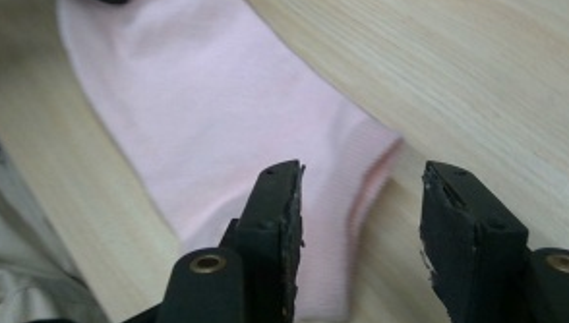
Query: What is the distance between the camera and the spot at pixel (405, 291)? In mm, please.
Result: 130 millimetres from the camera.
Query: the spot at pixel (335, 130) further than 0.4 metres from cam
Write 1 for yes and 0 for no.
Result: 0
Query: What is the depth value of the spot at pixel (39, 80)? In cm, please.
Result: It's roughly 21.9 centimetres from the lens.
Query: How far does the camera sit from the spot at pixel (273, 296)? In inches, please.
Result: Maybe 3.0 inches.
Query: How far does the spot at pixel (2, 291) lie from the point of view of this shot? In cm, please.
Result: Maybe 22.0 centimetres.
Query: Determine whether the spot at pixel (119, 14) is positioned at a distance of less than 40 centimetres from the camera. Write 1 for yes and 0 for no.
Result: 1
